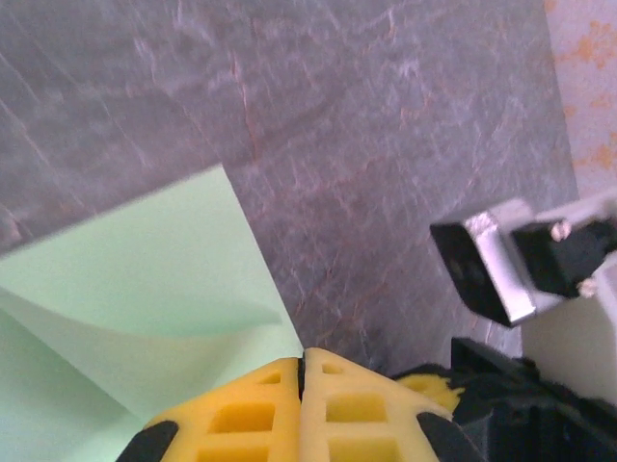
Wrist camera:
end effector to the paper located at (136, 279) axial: 2.1 centimeters
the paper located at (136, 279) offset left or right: Left: 4.9 centimeters
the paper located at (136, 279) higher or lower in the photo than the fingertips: Higher
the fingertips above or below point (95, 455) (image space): Above
